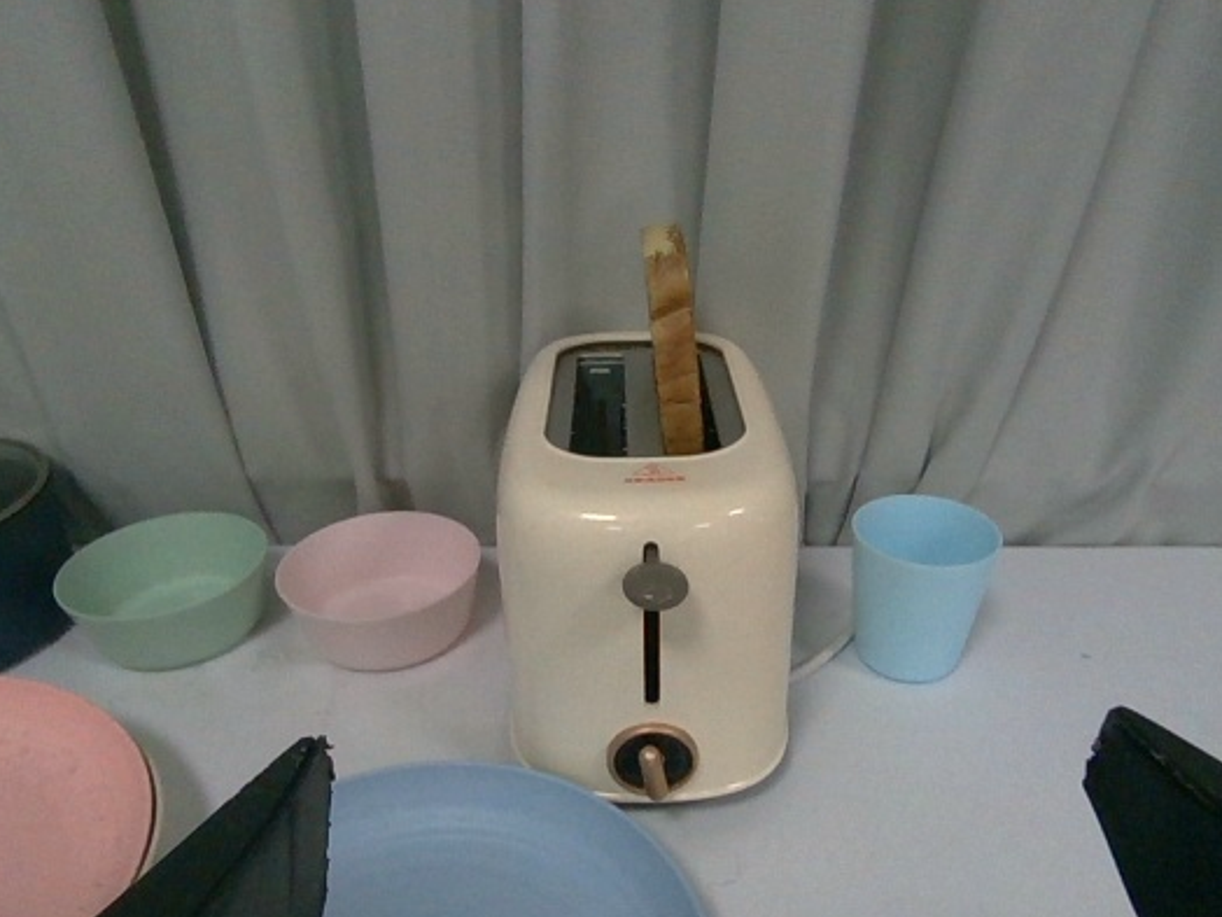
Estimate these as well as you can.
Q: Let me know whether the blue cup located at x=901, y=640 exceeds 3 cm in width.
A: yes
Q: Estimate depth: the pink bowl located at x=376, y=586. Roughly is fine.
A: around 59 cm
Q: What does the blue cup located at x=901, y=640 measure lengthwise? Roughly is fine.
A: around 10 cm
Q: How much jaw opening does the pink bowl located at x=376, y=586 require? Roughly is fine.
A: around 11 cm
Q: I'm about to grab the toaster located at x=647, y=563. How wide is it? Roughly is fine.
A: around 12 cm
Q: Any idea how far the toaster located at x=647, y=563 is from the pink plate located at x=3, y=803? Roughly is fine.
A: around 33 cm
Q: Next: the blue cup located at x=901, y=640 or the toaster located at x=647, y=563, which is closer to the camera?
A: the toaster
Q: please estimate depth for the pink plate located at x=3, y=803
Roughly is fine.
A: around 44 cm
